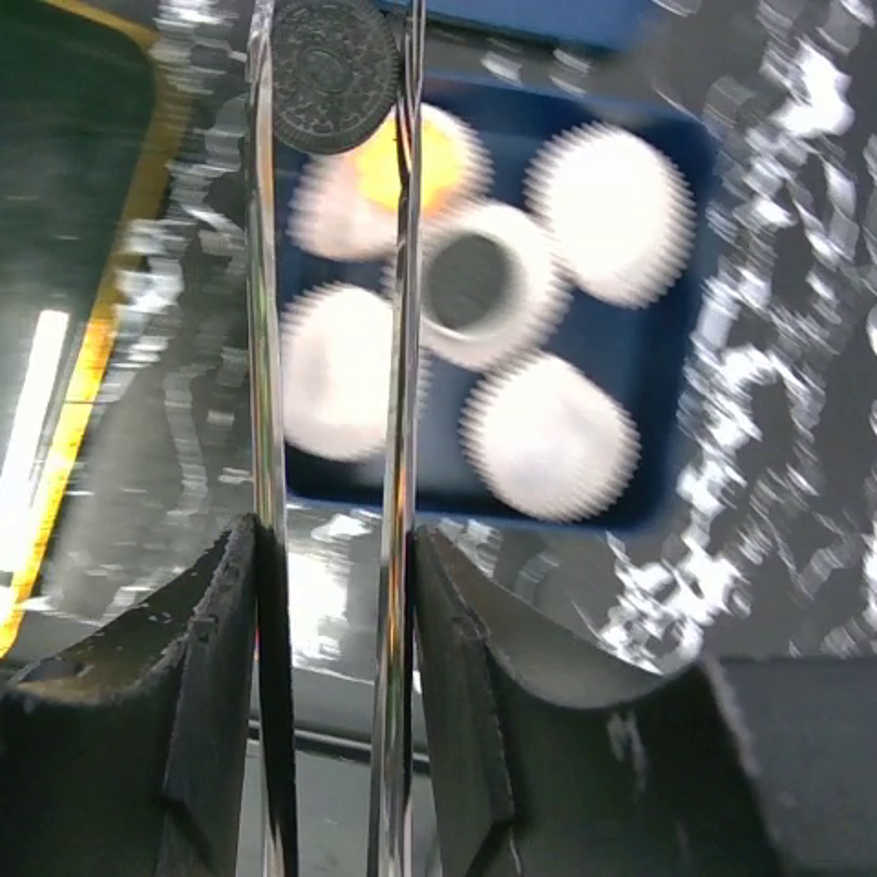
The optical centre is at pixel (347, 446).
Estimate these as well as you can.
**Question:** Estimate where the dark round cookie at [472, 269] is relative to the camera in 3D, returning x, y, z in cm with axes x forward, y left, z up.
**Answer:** (34.4, -6.0, 8.5)

